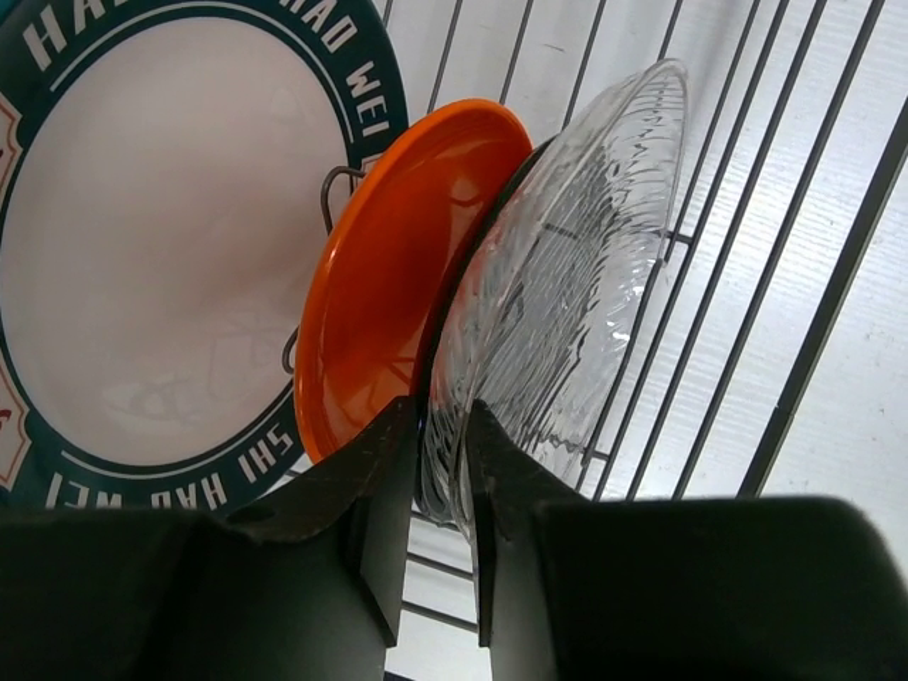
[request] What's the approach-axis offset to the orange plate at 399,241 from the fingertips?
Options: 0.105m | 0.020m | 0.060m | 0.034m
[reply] 0.060m
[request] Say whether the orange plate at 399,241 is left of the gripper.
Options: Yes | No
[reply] Yes
